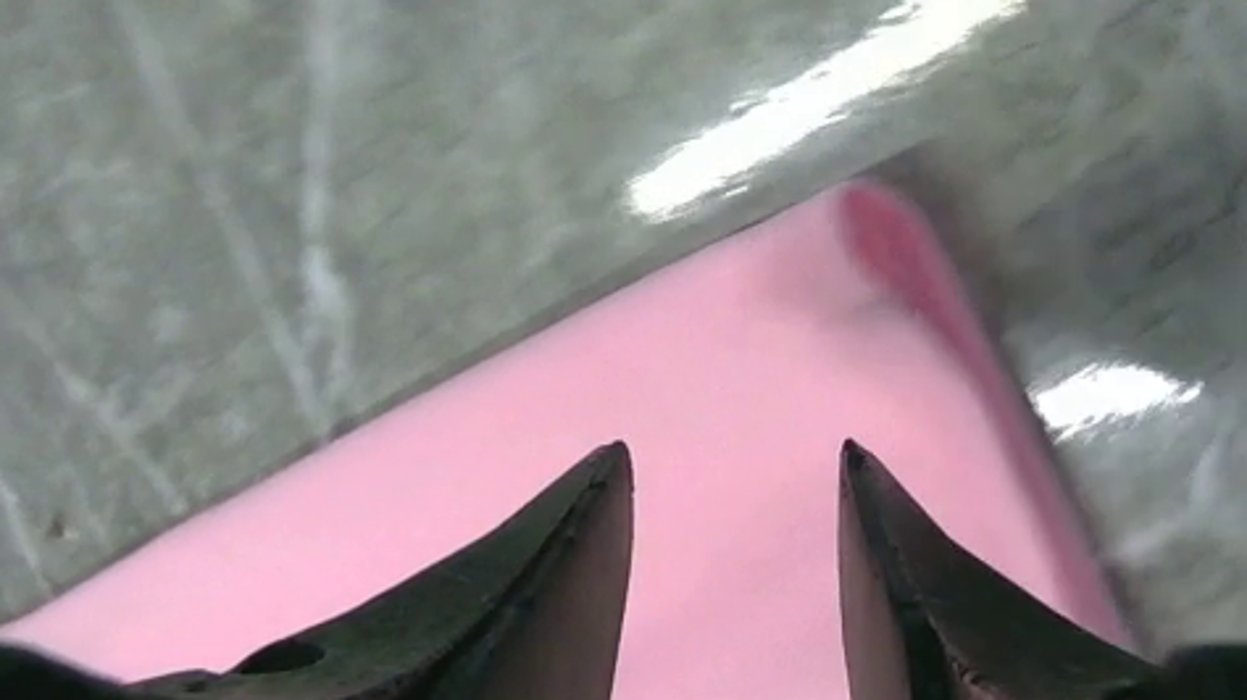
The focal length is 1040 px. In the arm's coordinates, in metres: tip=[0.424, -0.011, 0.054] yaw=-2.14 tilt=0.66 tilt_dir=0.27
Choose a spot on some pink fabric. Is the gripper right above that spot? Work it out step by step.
Pink fabric: pixel (814, 330)
Where the gripper would land: (862, 357)
Gap right in the picture ≈ -0.009 m
Gap up in the picture ≈ 0.004 m
Picture right, in the arm's axes = (cos(yaw), sin(yaw)) = (cos(-2.14), sin(-2.14)) = (-0.539, -0.842)
Picture up, in the arm's axes = (-sin(yaw), cos(yaw)) = (0.842, -0.539)
Move = gap right × picture right + gap up × picture up = -0.009 × (-0.539, -0.842) + 0.004 × (0.842, -0.539) = (0.008, 0.005) m
New position = tip + move = (0.424, -0.011) + (0.008, 0.005) = (0.432, -0.006) m
Distance to move = √(0.008² + 0.005²) = 0.009 m
Lined up (within 0.02 m)? 0.009 < 0.02, so yes
